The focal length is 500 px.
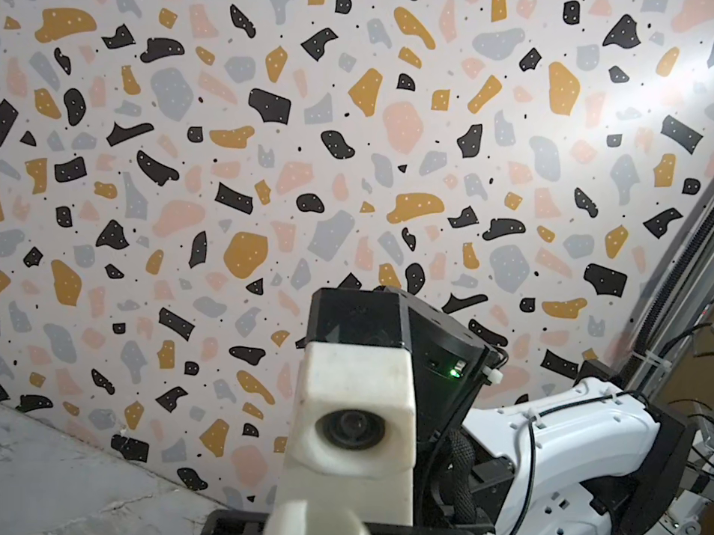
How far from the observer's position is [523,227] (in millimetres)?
708

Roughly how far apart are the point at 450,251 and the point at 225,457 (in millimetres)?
430

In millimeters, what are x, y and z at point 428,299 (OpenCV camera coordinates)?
(98, 45, 714)

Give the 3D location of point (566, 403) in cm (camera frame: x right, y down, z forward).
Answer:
(16.7, 10.4, 41.4)

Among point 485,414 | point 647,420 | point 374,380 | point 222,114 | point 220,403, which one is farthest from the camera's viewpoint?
point 220,403

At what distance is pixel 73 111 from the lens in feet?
2.100

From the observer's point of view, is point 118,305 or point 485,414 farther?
point 118,305

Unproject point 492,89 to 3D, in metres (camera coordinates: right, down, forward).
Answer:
(0.174, -0.216, 0.682)

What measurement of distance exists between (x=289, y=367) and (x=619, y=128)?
53.7 centimetres

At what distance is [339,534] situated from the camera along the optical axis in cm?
7.3

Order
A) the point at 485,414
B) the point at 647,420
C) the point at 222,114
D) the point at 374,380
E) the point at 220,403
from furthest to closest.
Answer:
the point at 220,403
the point at 222,114
the point at 647,420
the point at 485,414
the point at 374,380

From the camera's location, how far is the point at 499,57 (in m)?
0.676

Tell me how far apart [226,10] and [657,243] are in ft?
2.106

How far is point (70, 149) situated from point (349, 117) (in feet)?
1.214

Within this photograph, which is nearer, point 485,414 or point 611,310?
point 485,414

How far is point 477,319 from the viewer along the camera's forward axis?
72.2 cm

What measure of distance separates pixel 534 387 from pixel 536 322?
0.303 feet

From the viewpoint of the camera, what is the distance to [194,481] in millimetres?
728

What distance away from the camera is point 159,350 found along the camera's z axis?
2.290ft

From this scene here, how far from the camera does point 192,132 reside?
659 millimetres

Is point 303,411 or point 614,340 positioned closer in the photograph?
point 303,411

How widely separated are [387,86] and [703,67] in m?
0.402

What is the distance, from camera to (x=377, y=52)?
0.666 metres
